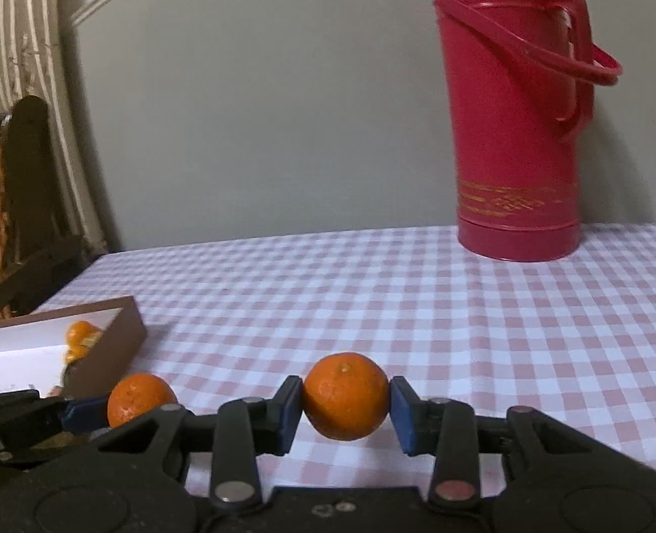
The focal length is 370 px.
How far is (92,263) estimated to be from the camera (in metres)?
0.656

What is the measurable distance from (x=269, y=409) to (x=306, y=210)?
19.30 inches

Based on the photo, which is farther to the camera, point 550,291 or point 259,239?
point 259,239

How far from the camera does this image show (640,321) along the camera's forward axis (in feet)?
0.727

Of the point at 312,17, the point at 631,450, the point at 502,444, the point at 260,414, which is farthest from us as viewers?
the point at 312,17

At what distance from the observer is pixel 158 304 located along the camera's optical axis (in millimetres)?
415

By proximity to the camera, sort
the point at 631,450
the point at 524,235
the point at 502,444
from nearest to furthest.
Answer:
the point at 502,444, the point at 631,450, the point at 524,235

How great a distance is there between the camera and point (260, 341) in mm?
308

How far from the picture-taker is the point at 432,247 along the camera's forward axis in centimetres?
42.5

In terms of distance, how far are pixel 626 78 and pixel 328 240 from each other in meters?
0.490

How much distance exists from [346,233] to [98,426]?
40.8cm

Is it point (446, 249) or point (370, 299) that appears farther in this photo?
point (446, 249)

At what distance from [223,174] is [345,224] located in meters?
0.219

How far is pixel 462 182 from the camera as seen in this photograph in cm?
39.1

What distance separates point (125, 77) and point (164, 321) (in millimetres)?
506

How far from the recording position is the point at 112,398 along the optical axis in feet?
0.549

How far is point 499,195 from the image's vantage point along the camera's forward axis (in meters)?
0.347

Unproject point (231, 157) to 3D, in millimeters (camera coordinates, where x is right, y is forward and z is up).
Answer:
(-155, 574, 177)

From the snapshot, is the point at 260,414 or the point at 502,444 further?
the point at 260,414

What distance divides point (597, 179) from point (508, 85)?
23.9cm

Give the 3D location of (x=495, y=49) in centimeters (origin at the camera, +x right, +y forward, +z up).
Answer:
(15.0, 27.8, 20.4)

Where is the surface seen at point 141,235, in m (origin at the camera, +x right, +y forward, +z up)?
(-0.386, 0.706, 0.070)

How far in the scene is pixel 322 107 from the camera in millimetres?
501
